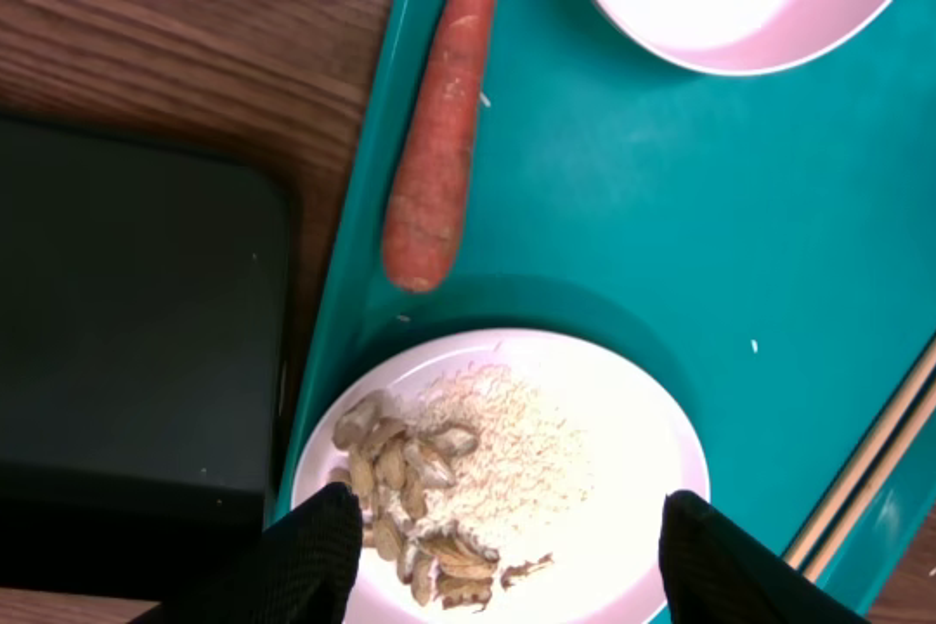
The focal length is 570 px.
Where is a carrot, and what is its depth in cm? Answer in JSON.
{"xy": [425, 222], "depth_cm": 20.1}
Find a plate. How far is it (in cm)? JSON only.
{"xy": [602, 586], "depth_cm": 28.4}
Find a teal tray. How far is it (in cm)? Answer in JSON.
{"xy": [713, 214], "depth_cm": 23.5}
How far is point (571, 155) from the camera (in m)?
0.223
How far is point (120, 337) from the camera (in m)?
0.231
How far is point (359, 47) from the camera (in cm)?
20.8
